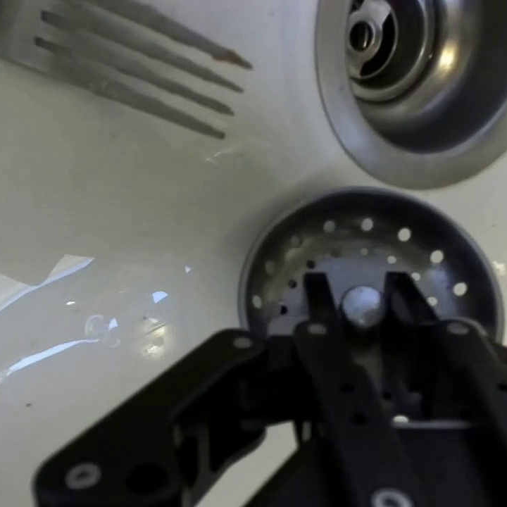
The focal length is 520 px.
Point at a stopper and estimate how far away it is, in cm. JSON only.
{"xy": [363, 304], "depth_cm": 16.5}
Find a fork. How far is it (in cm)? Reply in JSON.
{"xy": [136, 70], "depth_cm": 14.4}
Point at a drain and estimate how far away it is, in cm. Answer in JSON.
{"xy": [425, 170], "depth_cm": 20.2}
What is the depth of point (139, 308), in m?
0.172
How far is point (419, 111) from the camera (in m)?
0.210
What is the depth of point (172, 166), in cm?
15.9
